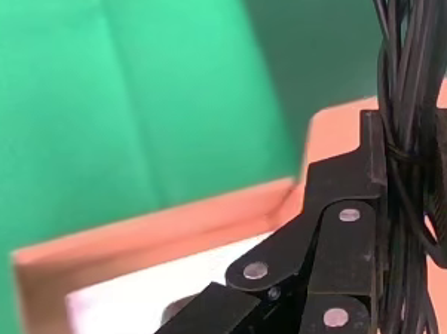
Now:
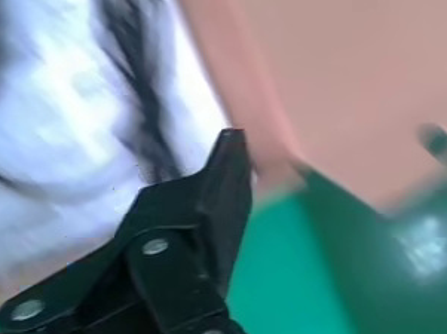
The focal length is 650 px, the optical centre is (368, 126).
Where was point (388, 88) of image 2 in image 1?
out of view
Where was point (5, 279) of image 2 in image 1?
out of view
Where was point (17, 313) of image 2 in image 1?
on the gripper
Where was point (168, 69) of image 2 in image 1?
out of view
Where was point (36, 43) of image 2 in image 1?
out of view
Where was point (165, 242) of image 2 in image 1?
on the gripper
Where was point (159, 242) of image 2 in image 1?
on the gripper
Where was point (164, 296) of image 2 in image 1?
on the gripper
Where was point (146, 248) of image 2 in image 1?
on the gripper
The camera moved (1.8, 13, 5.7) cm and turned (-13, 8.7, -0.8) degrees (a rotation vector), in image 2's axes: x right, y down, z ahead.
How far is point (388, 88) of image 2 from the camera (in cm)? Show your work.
Match in image 1: out of view, so can't triangulate
Depth ≈ 39.9 cm
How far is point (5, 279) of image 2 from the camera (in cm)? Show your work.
Match in image 1: out of view, so can't triangulate
Depth ≈ 31.3 cm
